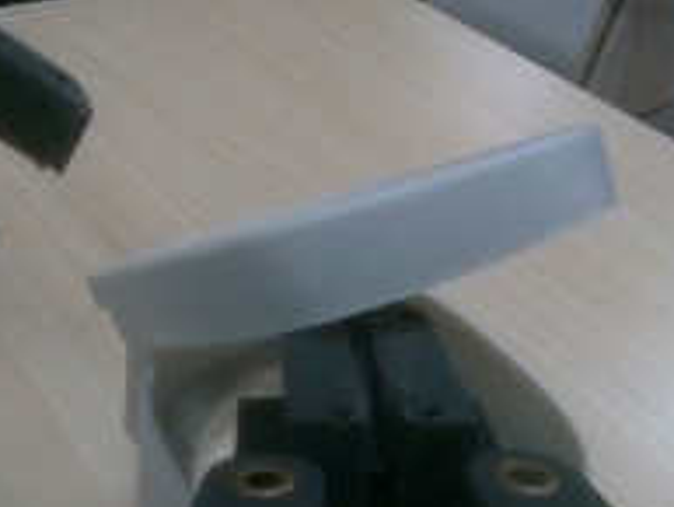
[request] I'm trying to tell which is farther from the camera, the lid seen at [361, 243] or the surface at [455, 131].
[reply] surface at [455, 131]
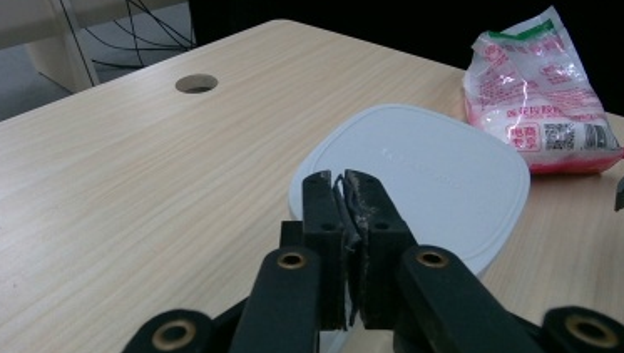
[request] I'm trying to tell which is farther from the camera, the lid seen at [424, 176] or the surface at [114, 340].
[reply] surface at [114, 340]
